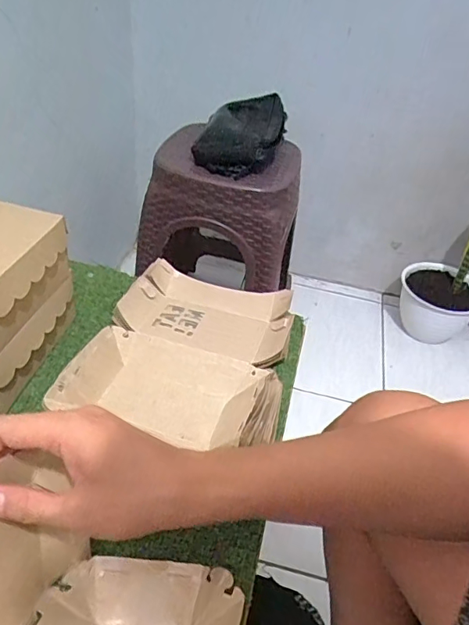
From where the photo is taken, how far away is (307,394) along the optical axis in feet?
3.703

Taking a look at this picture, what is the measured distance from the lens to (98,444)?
0.320 m

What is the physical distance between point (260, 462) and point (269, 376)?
20.0 cm

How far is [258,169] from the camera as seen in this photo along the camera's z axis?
38.24 inches

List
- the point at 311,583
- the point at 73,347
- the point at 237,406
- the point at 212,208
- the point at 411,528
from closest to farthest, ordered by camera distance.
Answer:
the point at 411,528 → the point at 237,406 → the point at 73,347 → the point at 311,583 → the point at 212,208

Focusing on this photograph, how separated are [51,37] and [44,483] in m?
1.246

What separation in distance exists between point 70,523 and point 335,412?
879mm

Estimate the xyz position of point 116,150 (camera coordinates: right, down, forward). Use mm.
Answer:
(-355, -486, 1499)

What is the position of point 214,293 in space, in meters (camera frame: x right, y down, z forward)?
(-0.026, -0.025, 0.658)

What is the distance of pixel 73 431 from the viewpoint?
320 mm

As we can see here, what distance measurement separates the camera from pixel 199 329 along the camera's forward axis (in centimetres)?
60.5

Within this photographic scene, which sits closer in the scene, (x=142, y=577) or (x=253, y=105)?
(x=142, y=577)

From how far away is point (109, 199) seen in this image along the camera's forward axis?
1640 mm

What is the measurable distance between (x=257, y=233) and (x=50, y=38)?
814 mm

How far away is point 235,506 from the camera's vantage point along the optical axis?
330 mm

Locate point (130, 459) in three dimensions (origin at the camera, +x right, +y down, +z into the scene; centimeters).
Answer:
(-6.7, 9.5, 32.1)

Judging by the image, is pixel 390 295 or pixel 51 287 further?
pixel 390 295

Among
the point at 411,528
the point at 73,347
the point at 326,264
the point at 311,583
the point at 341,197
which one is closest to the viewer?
the point at 411,528

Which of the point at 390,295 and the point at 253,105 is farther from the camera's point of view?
the point at 390,295

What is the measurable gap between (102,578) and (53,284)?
29.3 centimetres

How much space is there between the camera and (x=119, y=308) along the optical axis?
0.586m

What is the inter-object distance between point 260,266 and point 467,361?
0.652 m

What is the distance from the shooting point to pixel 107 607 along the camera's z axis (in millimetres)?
385
